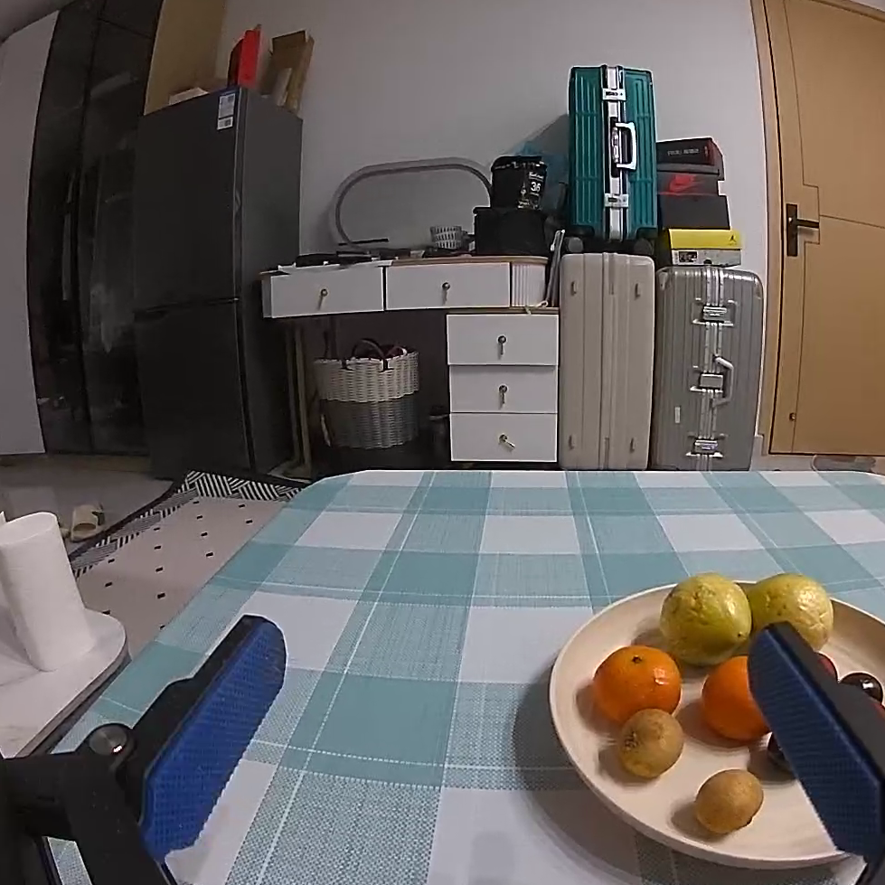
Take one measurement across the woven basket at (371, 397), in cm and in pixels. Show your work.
Real span ≈ 33.6 cm
Edge pixels: (318, 394), (417, 394)
Span in the image = 417 - 318 = 99 px
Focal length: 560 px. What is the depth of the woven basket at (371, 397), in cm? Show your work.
Distance from the camera = focal length × real span / span in the image = 560 × 33.6 / 99 = 190.1 cm
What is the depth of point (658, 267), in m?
1.701
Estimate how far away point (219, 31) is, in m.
1.779
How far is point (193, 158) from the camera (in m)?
1.522
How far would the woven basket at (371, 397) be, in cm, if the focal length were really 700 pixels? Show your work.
Distance from the camera = focal length × real span / span in the image = 700 × 33.6 / 99 = 237.6 cm
